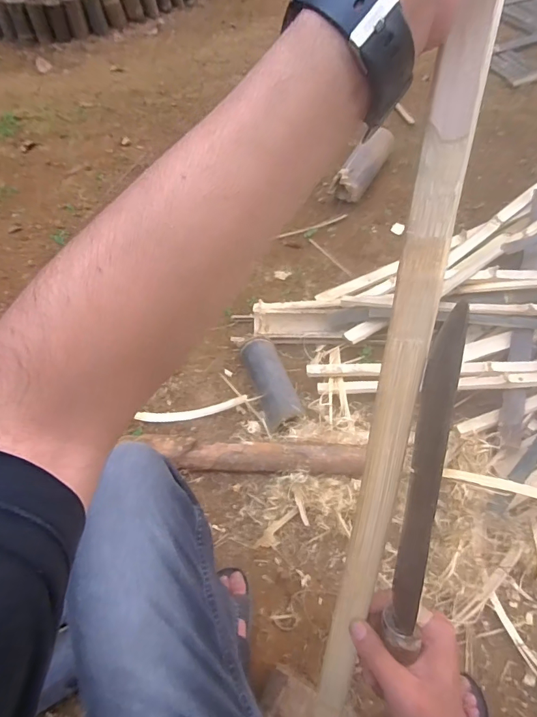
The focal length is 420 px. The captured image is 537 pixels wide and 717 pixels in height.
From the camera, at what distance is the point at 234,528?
32.81 inches

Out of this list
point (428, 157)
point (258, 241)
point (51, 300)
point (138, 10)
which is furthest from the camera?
point (138, 10)

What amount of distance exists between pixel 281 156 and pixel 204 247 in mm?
52

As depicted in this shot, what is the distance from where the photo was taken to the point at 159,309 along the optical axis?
0.612ft

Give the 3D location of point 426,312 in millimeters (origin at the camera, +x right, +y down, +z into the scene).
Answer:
(95, -27, 256)

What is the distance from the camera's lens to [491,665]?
67.2cm

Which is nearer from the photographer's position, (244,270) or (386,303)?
(244,270)

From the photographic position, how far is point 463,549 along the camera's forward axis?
74.1 centimetres

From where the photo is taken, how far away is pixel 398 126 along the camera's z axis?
5.426 feet

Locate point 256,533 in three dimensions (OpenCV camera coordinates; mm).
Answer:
(-24, 346, 816)

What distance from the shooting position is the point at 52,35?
7.060 ft

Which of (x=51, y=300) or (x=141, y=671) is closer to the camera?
(x=51, y=300)

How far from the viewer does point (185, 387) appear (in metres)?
1.056

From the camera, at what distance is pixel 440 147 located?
234mm

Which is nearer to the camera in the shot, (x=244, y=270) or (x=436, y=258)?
(x=244, y=270)

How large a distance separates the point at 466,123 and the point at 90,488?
0.864 feet

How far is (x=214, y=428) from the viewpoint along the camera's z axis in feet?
3.175

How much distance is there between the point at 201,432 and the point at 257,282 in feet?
1.599

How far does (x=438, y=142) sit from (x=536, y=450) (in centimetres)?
75.9

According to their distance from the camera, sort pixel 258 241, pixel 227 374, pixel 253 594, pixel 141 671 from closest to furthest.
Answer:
1. pixel 258 241
2. pixel 141 671
3. pixel 253 594
4. pixel 227 374

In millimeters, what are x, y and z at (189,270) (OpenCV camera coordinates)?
(-35, -38, 188)

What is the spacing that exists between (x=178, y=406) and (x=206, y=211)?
0.869 m

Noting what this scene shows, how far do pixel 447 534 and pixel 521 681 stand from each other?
0.792 feet
